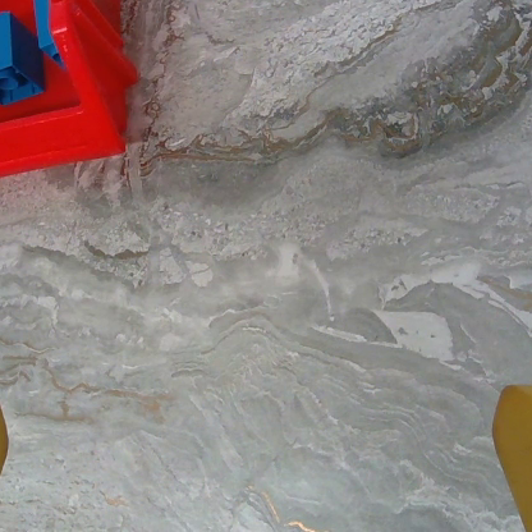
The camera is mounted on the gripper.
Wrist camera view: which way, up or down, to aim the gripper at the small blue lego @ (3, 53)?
Up
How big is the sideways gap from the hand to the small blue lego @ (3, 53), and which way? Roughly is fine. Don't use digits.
Five inches to the left
